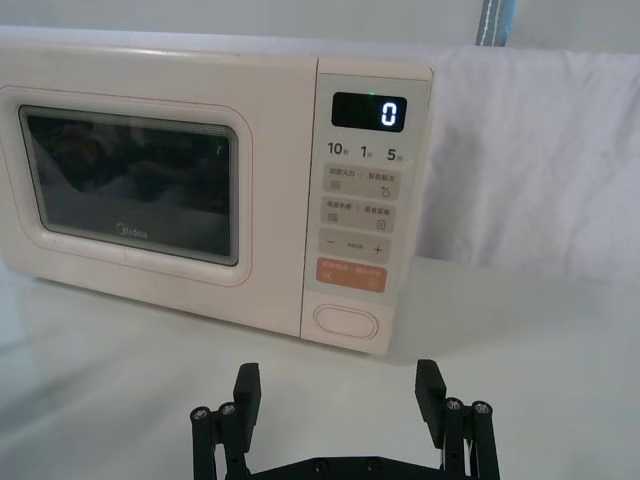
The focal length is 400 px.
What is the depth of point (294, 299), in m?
0.357
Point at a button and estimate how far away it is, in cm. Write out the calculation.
Position in the image: (345, 322)
Opposite edges: (313, 315), (377, 329)
Span in the image = √((377 - 313)² + (329 - 315)²) = 66 px
Actual span ≈ 5.8 cm
Distance from the camera = focal length · actual span / span in the image = 400 · 5.8 / 66 = 35.2 cm
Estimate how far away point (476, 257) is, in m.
0.666
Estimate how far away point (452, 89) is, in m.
0.593
